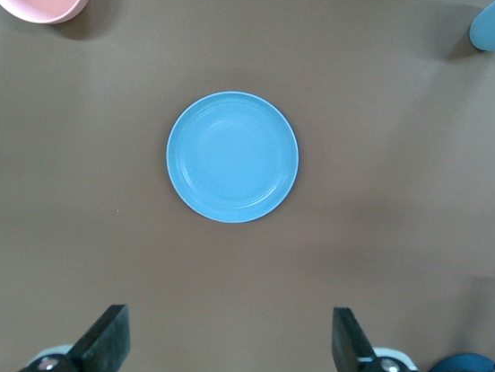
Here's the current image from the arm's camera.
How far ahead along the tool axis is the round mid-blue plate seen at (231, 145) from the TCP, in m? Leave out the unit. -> 0.386
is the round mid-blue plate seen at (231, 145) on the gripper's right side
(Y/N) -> N.
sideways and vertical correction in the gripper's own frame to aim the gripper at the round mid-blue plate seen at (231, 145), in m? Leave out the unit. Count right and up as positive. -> (-0.024, 0.084)
